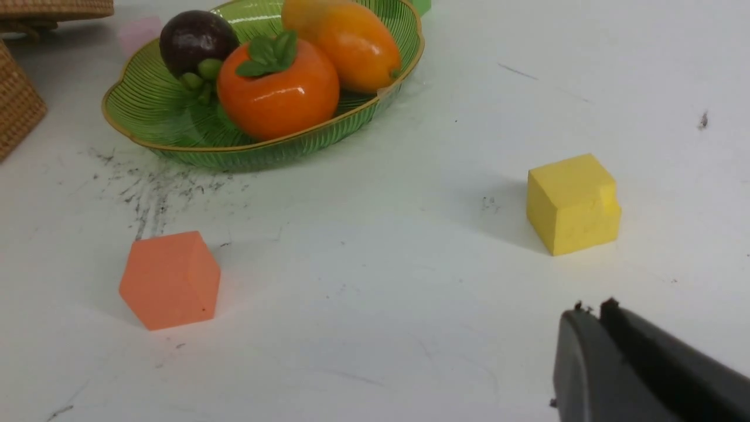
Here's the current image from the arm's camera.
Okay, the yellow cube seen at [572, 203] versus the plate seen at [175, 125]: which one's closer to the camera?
yellow cube
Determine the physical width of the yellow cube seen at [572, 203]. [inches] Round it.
2
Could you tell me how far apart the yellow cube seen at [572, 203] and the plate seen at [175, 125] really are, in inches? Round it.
12
